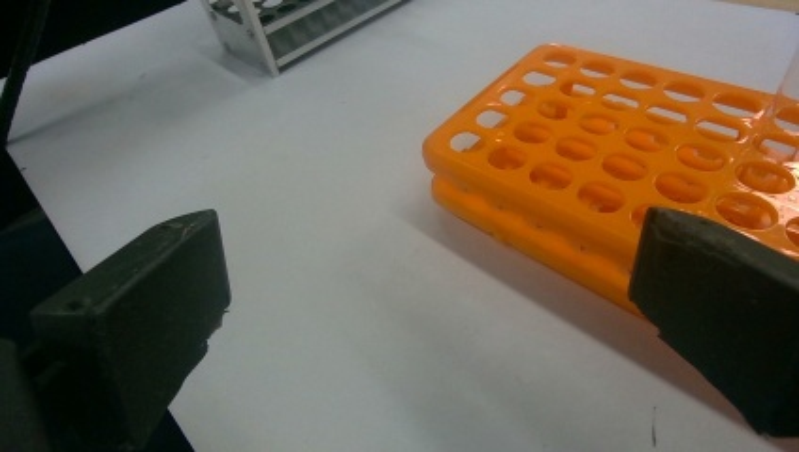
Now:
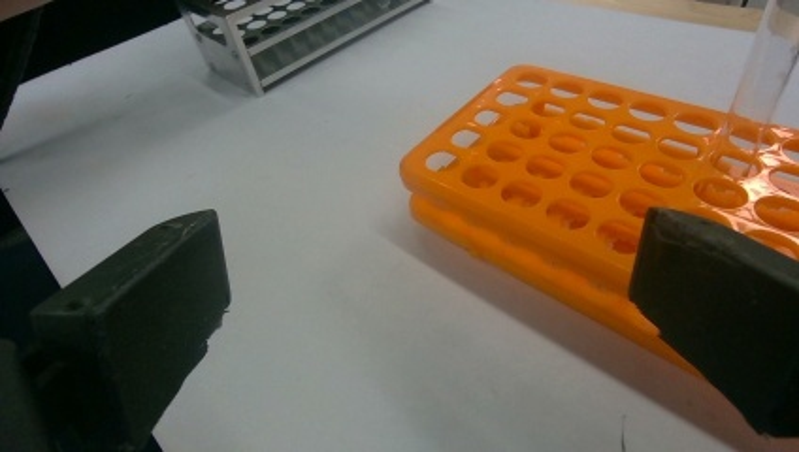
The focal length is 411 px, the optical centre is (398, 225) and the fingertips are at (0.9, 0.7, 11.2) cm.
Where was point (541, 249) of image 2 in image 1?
[572, 234]
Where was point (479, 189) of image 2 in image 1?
[506, 170]
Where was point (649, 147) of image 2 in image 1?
[686, 129]
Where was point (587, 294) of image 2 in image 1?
[617, 281]
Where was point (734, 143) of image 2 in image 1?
[780, 126]
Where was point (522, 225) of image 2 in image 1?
[552, 208]
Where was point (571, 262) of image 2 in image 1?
[604, 247]
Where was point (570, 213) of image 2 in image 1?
[602, 197]
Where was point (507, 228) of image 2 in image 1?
[535, 212]
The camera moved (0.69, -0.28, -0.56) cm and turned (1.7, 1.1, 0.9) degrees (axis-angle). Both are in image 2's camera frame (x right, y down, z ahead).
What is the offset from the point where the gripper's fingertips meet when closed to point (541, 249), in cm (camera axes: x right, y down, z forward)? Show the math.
Match in image 1: (572, 234)
Lens distortion: small
With the camera's turn undone = (572, 234) rotated by (-1.7, -1.1, -0.9) degrees = (563, 243)
Shift in x = 563 − 541 = 22 px
Pixels from centre = 563 − 398 = 165 px
Depth = (focal length × move right − pixels from centre × move ahead) ÷ shift = (411 × 0.69 − 165 × (-0.56)) ÷ 22 = (283.59 − (-92.4)) ÷ 22 = 375.99 ÷ 22 = 17.1 cm
Right of the camera = (x − centre x) × depth ÷ focal length = (541 − 398) × 17.1 ÷ 411 = 5.9 cm
Down from the camera = (y − centre y) × depth ÷ focal length = (249 − 225) × 17.1 ÷ 411 = 1.0 cm
Offset = (right, down, depth) − fingertips = (5.9, 1.0, 17.1) − (0.9, 0.7, 11.2) = (5.0, 0.3, 5.9) cm
Would the fingertips close on that exact spot? no
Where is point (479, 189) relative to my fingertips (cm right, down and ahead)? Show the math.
Match in image 1: (506, 170)
Lens distortion: small
With the camera's turn undone = (506, 170) rotated by (-1.7, -1.1, -0.9) degrees = (496, 181)
Shift in x = 496 − 479 = 17 px
Pixels from centre = 496 − 398 = 98 px
Depth = (focal length × move right − pixels from centre × move ahead) ÷ shift = (411 × 0.69 − 98 × (-0.56)) ÷ 17 = (283.59 − (-54.88)) ÷ 17 = 338.47 ÷ 17 = 19.9 cm
Right of the camera = (x − centre x) × depth ÷ focal length = (479 − 398) × 19.9 ÷ 411 = 3.9 cm
Down from the camera = (y − centre y) × depth ÷ focal length = (189 − 225) × 19.9 ÷ 411 = -1.7 cm
Offset = (right, down, depth) − fingertips = (3.9, -1.7, 19.9) − (0.9, 0.7, 11.2) = (3.0, -2.4, 8.7) cm
Would the fingertips close on that exact spot? no
